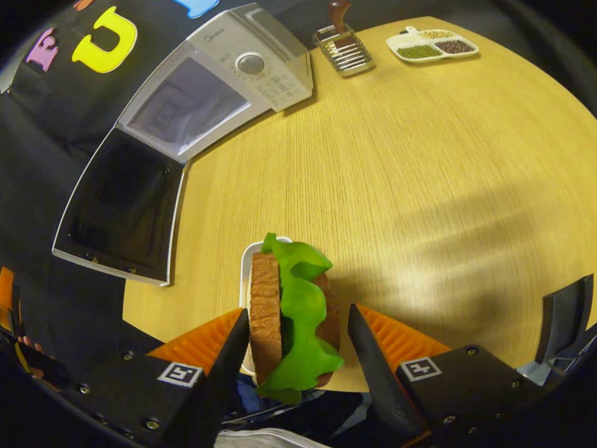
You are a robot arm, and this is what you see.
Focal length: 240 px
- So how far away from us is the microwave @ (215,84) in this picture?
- 0.326 m
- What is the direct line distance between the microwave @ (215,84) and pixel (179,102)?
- 0.089 m
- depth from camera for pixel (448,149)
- 0.195 m
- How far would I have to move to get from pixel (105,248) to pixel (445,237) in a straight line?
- 0.461 m
